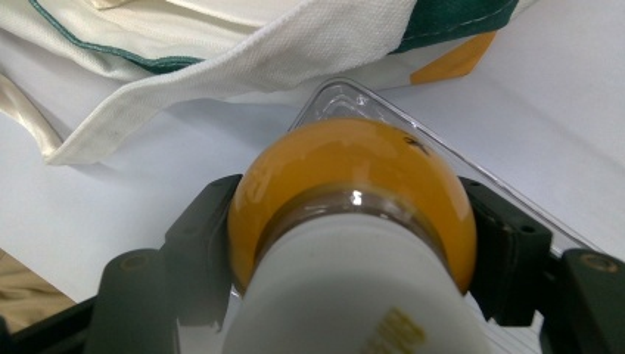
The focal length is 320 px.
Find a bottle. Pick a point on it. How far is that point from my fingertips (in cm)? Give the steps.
Where the fingertips would meet: pixel (337, 195), depth ≈ 11.2 cm
Bottle: pixel (353, 226), depth ≈ 6.1 cm
Ahead = object depth - fingertip depth = 6.1 - 11.2 = -5.1 cm
Right of the fingertips ≈ -0.1 cm
Down from the fingertips ≈ 0.3 cm
Distance = √(ahead² + right² + down²) = √((-5.1)² + (-0.1)² + 0.3²) = 5.1 cm
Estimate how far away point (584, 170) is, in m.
0.188
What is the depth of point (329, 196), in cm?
7.1
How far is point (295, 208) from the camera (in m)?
0.072
